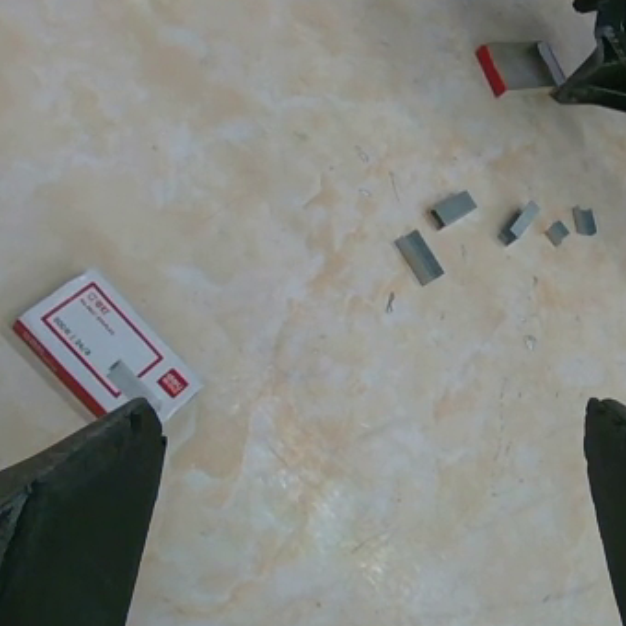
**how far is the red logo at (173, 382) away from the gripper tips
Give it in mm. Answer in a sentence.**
The gap from the gripper tips to the red logo at (173, 382) is around 169 millimeters.

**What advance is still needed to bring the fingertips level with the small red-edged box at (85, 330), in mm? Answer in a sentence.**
In the gripper's forward direction, the gap from the tips to the small red-edged box at (85, 330) measures 101 millimeters.

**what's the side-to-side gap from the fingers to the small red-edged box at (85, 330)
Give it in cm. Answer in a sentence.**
Relative to the jaws, the side-to-side position of the small red-edged box at (85, 330) is 11.5 centimeters left.

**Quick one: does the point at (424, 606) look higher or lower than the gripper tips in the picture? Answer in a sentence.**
The point at (424, 606) is lower in the picture.

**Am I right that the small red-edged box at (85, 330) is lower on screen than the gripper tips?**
No.

